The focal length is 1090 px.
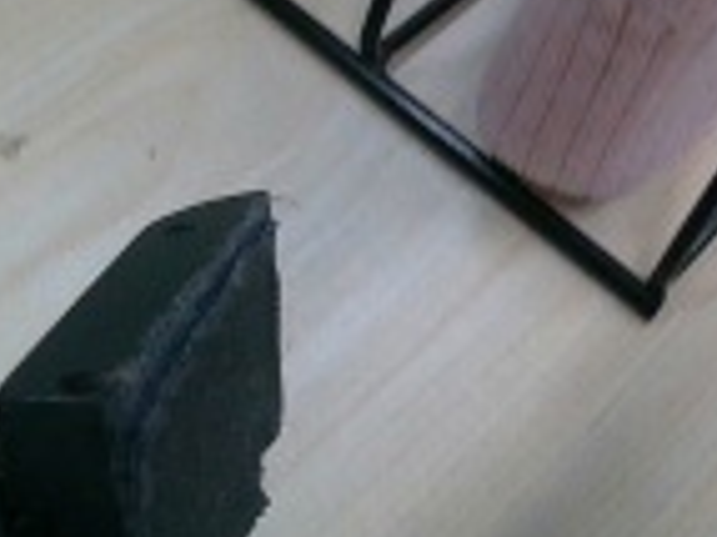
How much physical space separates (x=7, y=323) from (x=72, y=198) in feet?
0.076

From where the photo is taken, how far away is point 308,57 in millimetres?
199

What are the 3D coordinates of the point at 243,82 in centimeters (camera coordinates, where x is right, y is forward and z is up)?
(-2.0, 19.8, 3.3)

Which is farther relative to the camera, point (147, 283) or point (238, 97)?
point (238, 97)

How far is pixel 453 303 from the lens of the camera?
0.179 meters

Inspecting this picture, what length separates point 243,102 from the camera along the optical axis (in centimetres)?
19.6

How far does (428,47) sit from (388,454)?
7.6cm

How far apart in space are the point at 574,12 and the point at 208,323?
85 millimetres

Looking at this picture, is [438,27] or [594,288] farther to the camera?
[438,27]

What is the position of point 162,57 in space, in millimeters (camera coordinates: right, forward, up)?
(-34, 201, 38)

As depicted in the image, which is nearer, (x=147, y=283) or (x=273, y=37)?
(x=147, y=283)

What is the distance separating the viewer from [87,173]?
0.628 ft

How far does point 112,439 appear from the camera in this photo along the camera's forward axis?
0.234ft

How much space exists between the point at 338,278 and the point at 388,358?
0.053 feet

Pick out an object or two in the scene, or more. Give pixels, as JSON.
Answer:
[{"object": "black wire rack", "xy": [639, 283]}]

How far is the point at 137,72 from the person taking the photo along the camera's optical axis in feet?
0.655

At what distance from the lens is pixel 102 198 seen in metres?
0.189

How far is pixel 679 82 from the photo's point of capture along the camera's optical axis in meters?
0.149
